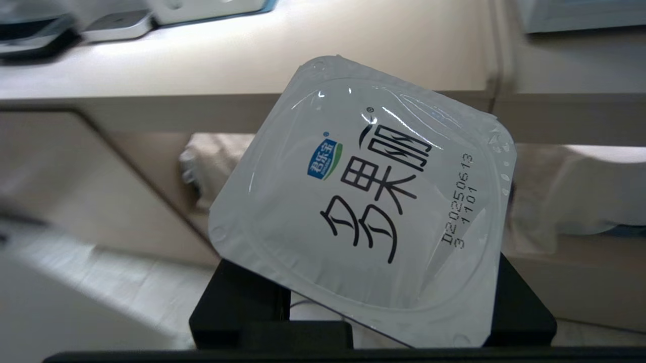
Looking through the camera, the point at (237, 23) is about 737mm away.
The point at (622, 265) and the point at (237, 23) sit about 1030mm from each other.
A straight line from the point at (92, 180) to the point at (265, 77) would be 719mm long.
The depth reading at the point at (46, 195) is 1178mm.
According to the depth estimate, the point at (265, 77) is 571mm from the camera.
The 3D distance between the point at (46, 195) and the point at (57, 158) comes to 412mm.
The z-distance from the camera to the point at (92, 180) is 957mm.
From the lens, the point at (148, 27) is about 804mm away.
